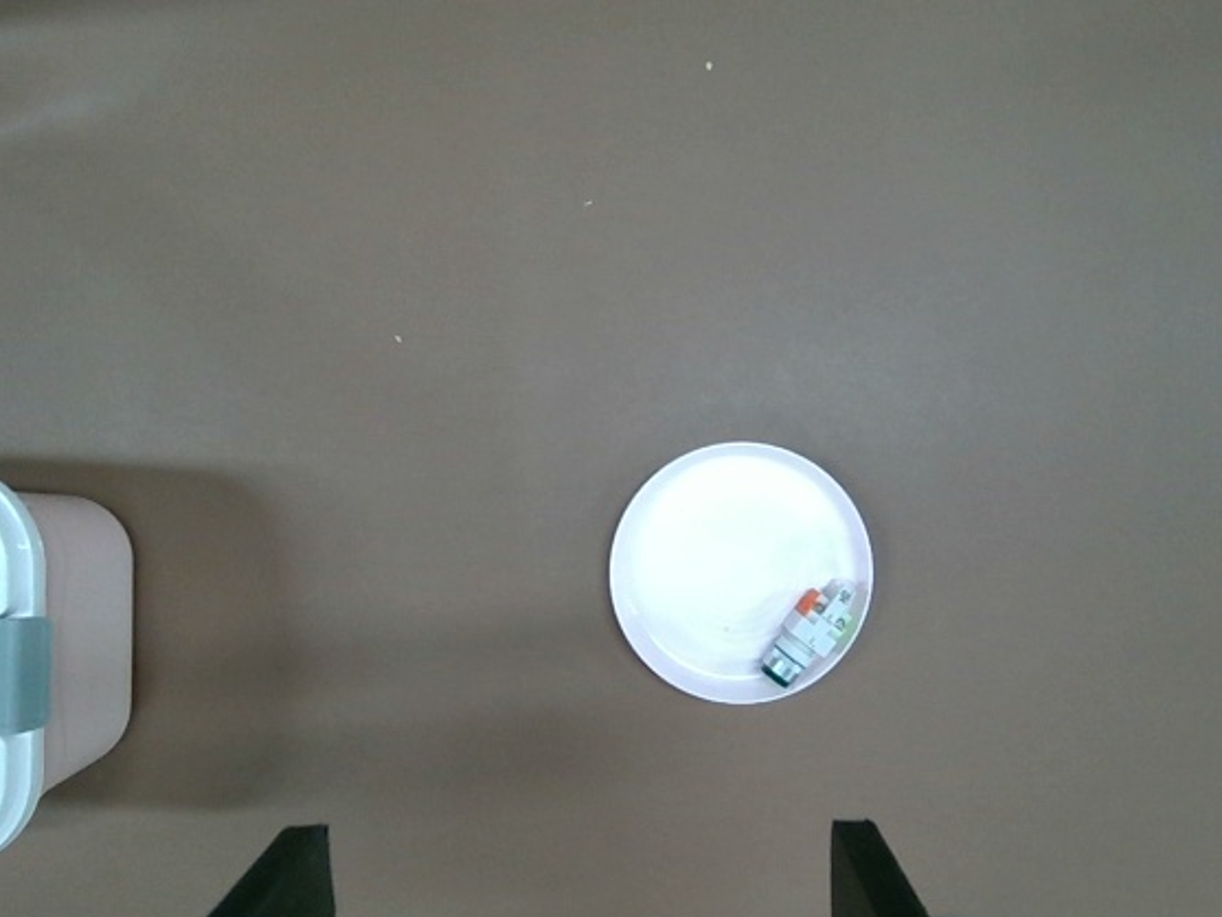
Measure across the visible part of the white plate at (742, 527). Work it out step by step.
Real size ≈ 18.5 cm
Edge pixels: (611, 573), (872, 573)
Apparent size = 872 - 611 = 261 px
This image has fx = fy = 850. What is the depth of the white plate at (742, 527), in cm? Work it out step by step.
Distance = focal length · real size / apparent size = 850 · 18.5 / 261 = 60.2 cm
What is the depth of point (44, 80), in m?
0.610
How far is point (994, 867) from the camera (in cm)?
62.0
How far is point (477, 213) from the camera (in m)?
0.607
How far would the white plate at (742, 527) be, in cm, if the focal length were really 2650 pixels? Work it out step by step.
Distance = focal length · real size / apparent size = 2650 · 18.5 / 261 = 187.8 cm
